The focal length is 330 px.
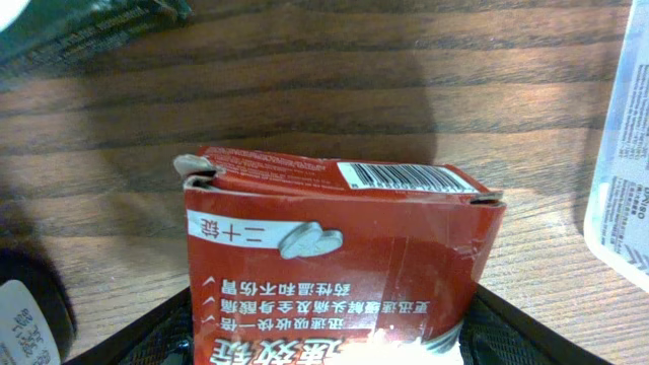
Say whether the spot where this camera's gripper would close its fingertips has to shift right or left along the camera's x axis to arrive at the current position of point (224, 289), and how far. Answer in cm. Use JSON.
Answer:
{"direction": "left", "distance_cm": 2.0}

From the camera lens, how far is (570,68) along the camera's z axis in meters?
0.098

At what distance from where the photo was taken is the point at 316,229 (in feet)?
0.210

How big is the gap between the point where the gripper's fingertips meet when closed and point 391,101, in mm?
61

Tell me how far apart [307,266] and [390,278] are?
1.8 cm

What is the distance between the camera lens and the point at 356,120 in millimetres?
98

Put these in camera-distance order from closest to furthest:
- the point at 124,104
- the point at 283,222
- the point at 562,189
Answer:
the point at 283,222
the point at 124,104
the point at 562,189

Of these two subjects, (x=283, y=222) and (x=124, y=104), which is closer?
(x=283, y=222)

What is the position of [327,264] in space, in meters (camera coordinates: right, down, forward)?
(0.000, 0.016, 0.067)

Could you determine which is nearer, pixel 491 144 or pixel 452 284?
pixel 452 284

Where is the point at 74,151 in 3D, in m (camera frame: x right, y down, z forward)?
(-0.072, -0.009, 0.093)

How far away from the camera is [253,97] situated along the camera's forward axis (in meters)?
0.093

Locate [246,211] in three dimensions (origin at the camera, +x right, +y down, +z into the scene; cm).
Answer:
(-1.5, 0.5, 6.1)

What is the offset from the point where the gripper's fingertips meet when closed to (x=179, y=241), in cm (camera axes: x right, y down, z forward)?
(-4.6, -1.5, 1.0)

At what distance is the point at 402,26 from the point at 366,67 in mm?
14

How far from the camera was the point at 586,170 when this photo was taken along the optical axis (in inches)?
4.36

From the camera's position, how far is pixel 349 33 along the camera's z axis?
9.0 cm

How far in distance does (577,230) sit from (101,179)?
0.160 metres

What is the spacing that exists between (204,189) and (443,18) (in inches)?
3.07

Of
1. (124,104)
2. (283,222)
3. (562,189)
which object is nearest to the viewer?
(283,222)

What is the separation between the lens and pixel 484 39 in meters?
0.093

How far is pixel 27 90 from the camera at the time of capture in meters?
0.087

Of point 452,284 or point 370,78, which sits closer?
point 452,284

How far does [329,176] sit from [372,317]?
0.033 m

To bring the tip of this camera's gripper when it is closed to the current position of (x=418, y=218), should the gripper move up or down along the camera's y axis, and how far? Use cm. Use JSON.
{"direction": "up", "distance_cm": 2.7}

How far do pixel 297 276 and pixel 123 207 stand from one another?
0.066 m

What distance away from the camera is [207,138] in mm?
95
